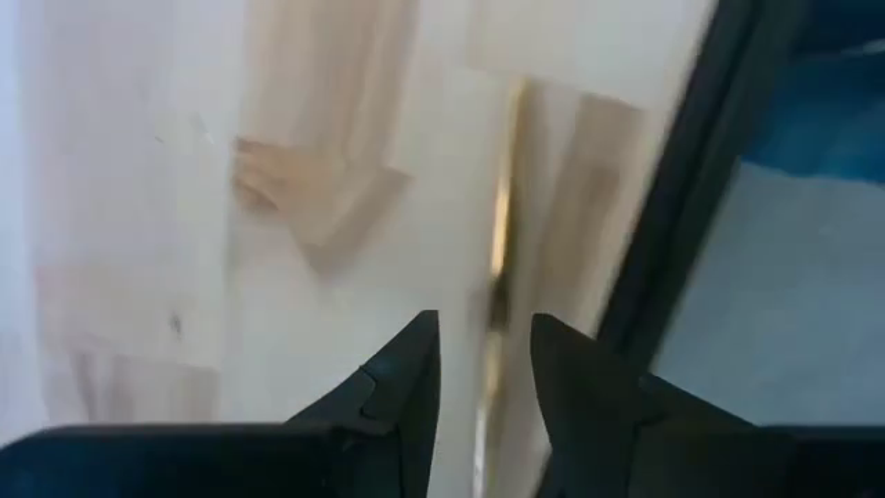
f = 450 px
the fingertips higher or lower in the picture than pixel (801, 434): higher
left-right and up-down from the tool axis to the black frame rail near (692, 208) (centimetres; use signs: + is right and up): 5.1, 2.8
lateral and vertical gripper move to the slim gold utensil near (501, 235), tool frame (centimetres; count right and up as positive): 0.4, 2.1
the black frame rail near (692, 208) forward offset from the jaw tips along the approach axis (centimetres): 1.2
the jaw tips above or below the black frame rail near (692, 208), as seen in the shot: below
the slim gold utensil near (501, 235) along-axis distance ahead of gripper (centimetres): 1.2
